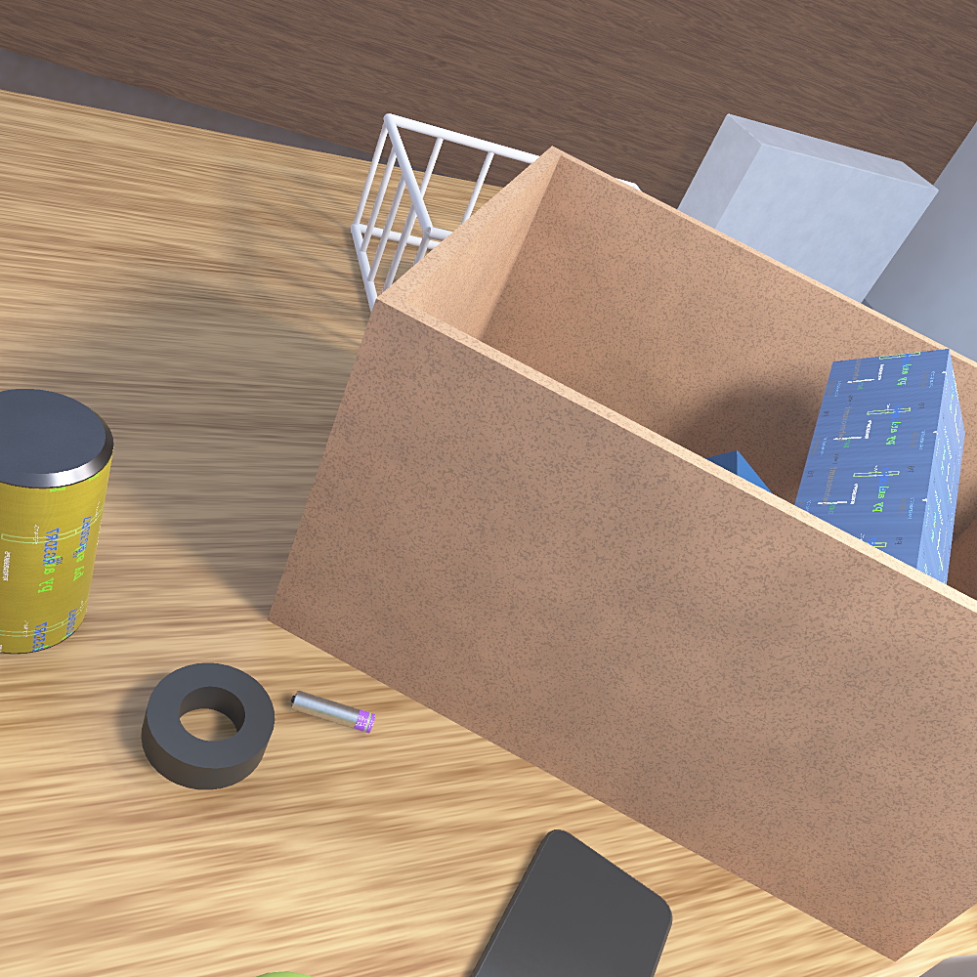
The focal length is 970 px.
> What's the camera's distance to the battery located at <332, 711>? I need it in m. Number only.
0.516
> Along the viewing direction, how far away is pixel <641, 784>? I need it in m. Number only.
0.530
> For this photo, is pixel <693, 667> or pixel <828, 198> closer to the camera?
pixel <693, 667>
